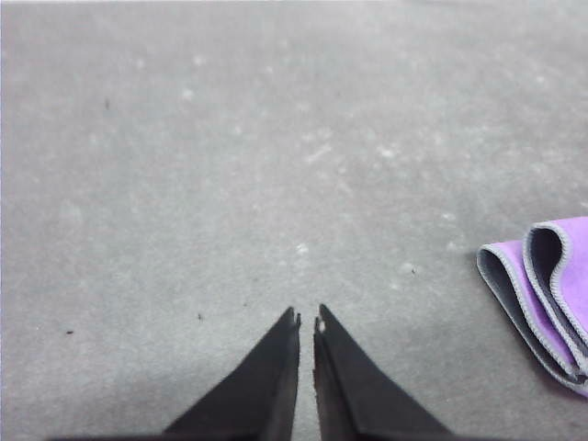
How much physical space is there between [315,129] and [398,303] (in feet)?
0.68

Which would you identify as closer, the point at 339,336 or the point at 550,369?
the point at 339,336

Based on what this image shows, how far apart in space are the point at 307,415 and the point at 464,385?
0.09 metres

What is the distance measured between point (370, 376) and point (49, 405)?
0.20m

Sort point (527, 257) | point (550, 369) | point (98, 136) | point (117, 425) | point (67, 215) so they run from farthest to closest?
point (98, 136)
point (67, 215)
point (527, 257)
point (550, 369)
point (117, 425)

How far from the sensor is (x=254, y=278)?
0.28m

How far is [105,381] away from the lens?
226 mm

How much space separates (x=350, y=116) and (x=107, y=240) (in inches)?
10.45

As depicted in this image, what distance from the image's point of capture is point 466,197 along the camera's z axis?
14.20 inches

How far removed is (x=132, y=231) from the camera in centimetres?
30.3

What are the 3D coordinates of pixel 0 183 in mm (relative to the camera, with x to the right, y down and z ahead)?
(-238, -28, 326)

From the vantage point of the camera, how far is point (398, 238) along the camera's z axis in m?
0.32

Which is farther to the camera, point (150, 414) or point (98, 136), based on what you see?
point (98, 136)

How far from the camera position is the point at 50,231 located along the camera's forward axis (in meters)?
0.30

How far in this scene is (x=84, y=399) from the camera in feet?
0.72

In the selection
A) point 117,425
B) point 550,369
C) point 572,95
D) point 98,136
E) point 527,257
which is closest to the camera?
point 117,425

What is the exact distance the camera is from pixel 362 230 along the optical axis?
0.32m

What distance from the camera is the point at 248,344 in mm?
248

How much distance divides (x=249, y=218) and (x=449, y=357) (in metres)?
0.17

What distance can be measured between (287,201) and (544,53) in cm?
49.2

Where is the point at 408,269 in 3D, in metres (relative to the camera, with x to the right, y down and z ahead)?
(0.073, 0.036, 0.299)

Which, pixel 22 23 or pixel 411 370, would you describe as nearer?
pixel 411 370

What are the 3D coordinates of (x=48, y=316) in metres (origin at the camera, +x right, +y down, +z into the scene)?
(-0.154, 0.058, 0.251)
